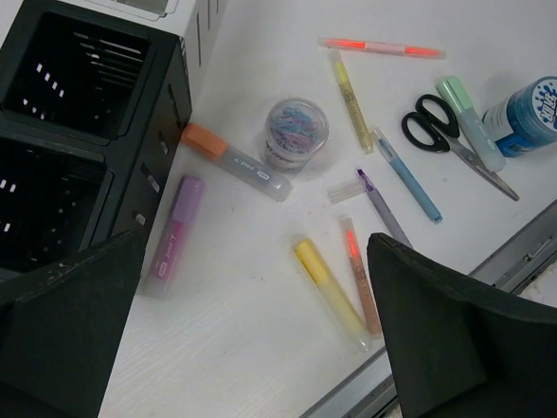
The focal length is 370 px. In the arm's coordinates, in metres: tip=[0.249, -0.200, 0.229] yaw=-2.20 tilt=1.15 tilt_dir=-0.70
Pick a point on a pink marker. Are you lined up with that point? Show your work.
Pink marker: at (176, 233)
Spot straight below the gripper: (227, 271)
Offset right in the image ≈ -0.049 m
Offset up in the image ≈ 0.033 m
Image right, in the arm's axes = (cos(yaw), sin(yaw)) = (cos(-2.20), sin(-2.20)) = (-0.589, -0.808)
Image up, in the arm's axes = (-sin(yaw), cos(yaw)) = (0.808, -0.589)
Move = offset right · image right + offset up · image up = -0.049 · (-0.589, -0.808) + 0.033 · (0.808, -0.589) = (0.056, 0.020) m
Goal = tip + move = (0.249, -0.200) + (0.056, 0.020) = (0.305, -0.180) m
Distance to move = √(0.056² + 0.020²) = 0.059 m
Lined up (within 0.02 m)? 0.059 ≥ 0.02, so no
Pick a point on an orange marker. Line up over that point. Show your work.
Orange marker: at (358, 271)
Spot straight below the gripper: (227, 271)
Offset right in the image ≈ 0.127 m
Offset up in the image ≈ 0.001 m
Image right, in the arm's axes = (cos(yaw), sin(yaw)) = (cos(-2.20), sin(-2.20)) = (-0.589, -0.808)
Image up, in the arm's axes = (-sin(yaw), cos(yaw)) = (0.808, -0.589)
Move = offset right · image right + offset up · image up = 0.127 · (-0.589, -0.808) + 0.001 · (0.808, -0.589) = (-0.074, -0.103) m
Goal = tip + move = (0.249, -0.200) + (-0.074, -0.103) = (0.175, -0.303) m
Distance to move = √((-0.074)² + (-0.103)²) = 0.127 m
Lined up already (within 0.02 m)? 0.127 ≥ 0.02, so no
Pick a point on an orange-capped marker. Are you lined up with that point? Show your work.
Orange-capped marker: at (233, 160)
Spot straight below the gripper: (227, 271)
Offset right in the image ≈ 0.002 m
Offset up in the image ≈ 0.106 m
Image right, in the arm's axes = (cos(yaw), sin(yaw)) = (cos(-2.20), sin(-2.20)) = (-0.589, -0.808)
Image up, in the arm's axes = (-sin(yaw), cos(yaw)) = (0.808, -0.589)
Move = offset right · image right + offset up · image up = 0.002 · (-0.589, -0.808) + 0.106 · (0.808, -0.589) = (0.084, -0.064) m
Goal = tip + move = (0.249, -0.200) + (0.084, -0.064) = (0.333, -0.264) m
Distance to move = √(0.084² + (-0.064)²) = 0.106 m
Lined up (within 0.02 m)? 0.106 ≥ 0.02, so no
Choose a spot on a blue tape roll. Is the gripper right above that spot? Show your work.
Blue tape roll: at (534, 113)
Spot straight below the gripper: (227, 271)
Offset right in the image ≈ 0.287 m
Offset up in the image ≈ 0.147 m
Image right, in the arm's axes = (cos(yaw), sin(yaw)) = (cos(-2.20), sin(-2.20)) = (-0.589, -0.808)
Image up, in the arm's axes = (-sin(yaw), cos(yaw)) = (0.808, -0.589)
Move = offset right · image right + offset up · image up = 0.287 · (-0.589, -0.808) + 0.147 · (0.808, -0.589) = (-0.050, -0.318) m
Goal = tip + move = (0.249, -0.200) + (-0.050, -0.318) = (0.199, -0.518) m
Distance to move = √((-0.050)² + (-0.318)²) = 0.322 m
Lined up (within 0.02 m)? 0.322 ≥ 0.02, so no
